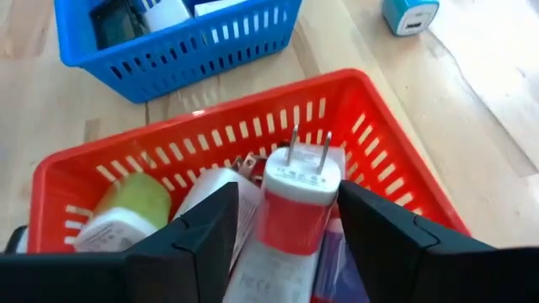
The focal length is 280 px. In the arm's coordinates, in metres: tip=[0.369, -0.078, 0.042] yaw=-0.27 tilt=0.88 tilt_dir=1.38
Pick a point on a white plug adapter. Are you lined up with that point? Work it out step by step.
White plug adapter: at (290, 209)
Spot straight below the gripper: (294, 195)
Gap right in the picture ≈ -0.001 m
Gap up in the picture ≈ -0.007 m
Picture right, in the arm's axes = (cos(yaw), sin(yaw)) = (cos(-0.27), sin(-0.27)) = (0.964, -0.267)
Picture up, in the arm's axes = (-sin(yaw), cos(yaw)) = (0.267, 0.964)
Move = gap right × picture right + gap up × picture up = -0.001 × (0.964, -0.267) + (-0.007) × (0.267, 0.964) = (-0.003, -0.006) m
New position = tip + move = (0.369, -0.078) + (-0.003, -0.006) = (0.366, -0.084) m
Distance to move = √((-0.003)² + (-0.006)²) = 0.007 m
Lined up (within 0.02 m)? 0.007 < 0.02, so yes
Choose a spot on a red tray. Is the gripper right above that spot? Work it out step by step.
Red tray: at (396, 176)
Spot straight below the gripper: (294, 195)
Gap right in the picture ≈ 0.046 m
Gap up in the picture ≈ 0.013 m
Picture right, in the arm's axes = (cos(yaw), sin(yaw)) = (cos(-0.27), sin(-0.27)) = (0.964, -0.267)
Picture up, in the arm's axes = (-sin(yaw), cos(yaw)) = (0.267, 0.964)
Move = gap right × picture right + gap up × picture up = 0.046 × (0.964, -0.267) + 0.013 × (0.267, 0.964) = (0.048, 0.000) m
New position = tip + move = (0.369, -0.078) + (0.048, 0.000) = (0.417, -0.078) m
Distance to move = √(0.048² + 0.000²) = 0.048 m
Lined up (within 0.02 m)? 0.048 ≥ 0.02, so no
